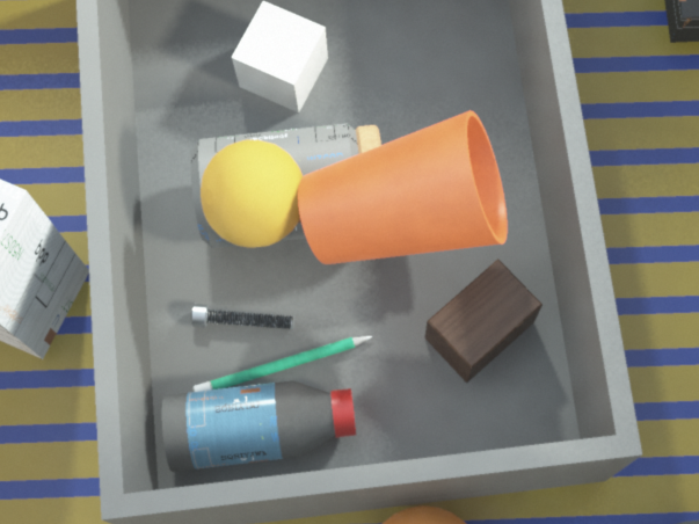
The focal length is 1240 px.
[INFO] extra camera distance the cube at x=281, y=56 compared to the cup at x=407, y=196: 140mm.
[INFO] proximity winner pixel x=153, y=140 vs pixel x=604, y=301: Pixel x=604, y=301.
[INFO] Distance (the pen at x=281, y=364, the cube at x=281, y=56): 207mm.
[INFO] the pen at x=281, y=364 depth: 819mm.
